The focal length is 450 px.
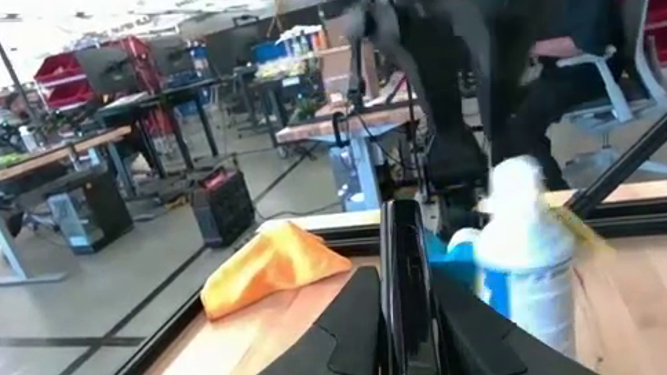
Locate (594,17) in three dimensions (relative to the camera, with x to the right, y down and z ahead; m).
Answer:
(1.238, -0.807, 2.085)

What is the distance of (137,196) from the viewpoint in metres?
4.56

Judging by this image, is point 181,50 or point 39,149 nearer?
point 39,149

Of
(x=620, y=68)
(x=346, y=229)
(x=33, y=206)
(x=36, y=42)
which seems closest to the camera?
(x=346, y=229)

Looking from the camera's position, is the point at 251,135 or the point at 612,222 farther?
the point at 251,135

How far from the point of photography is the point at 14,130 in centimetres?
366.7

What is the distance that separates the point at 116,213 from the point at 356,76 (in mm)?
2568

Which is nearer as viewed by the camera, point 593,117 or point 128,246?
point 593,117

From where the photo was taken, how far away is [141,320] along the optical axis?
2.40 meters

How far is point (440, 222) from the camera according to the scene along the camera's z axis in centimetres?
62.5

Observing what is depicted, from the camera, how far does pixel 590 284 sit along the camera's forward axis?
494mm

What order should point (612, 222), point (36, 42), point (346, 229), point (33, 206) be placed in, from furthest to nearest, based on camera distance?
point (36, 42) → point (33, 206) → point (346, 229) → point (612, 222)

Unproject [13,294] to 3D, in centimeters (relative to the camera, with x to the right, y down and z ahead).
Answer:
(-226.9, 76.0, 320.8)

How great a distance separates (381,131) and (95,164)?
2777 mm

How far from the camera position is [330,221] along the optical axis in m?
0.84

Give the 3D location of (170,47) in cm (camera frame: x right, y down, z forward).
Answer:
(-170.1, -145.7, 481.6)

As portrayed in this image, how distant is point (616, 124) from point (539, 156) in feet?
1.41

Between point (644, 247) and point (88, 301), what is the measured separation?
3.04m

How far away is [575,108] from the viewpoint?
227.0 cm

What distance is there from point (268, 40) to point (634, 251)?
4816mm

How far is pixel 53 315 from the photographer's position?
2731mm

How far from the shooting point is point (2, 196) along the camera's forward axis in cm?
330.0

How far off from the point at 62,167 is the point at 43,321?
4.860ft
